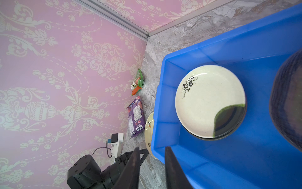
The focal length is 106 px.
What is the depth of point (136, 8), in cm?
45.4
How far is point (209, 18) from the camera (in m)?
0.307
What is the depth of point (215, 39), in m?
0.183
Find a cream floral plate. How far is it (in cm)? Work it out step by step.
Location: (207, 99)
Edges: (175, 105), (245, 99)
Span in pixels = sqrt((245 - 175)^2 + (105 - 99)^2) = 70 px
Actual span: about 15.0 cm
Distance from the camera = focal length * actual span / span in pixels = 106 * 15.0 / 70 = 22.7 cm
